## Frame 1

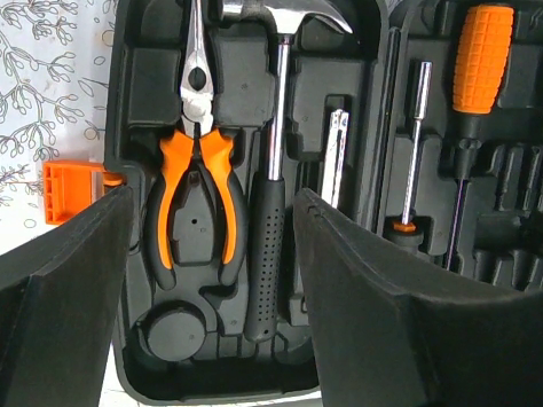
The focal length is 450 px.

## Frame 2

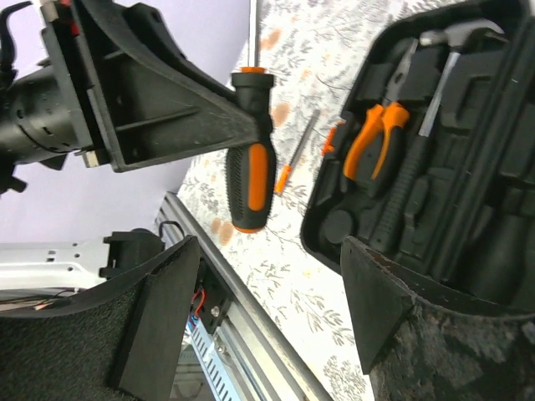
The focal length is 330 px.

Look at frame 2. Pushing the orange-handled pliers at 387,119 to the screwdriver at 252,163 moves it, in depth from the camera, closer
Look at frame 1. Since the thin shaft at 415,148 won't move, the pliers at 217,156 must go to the right in the image to meet it.
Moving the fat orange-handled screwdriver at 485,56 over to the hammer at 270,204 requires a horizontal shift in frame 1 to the left.
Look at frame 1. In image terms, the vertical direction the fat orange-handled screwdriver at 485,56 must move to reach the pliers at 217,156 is down.
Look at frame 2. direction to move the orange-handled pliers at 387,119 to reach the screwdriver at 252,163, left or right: left
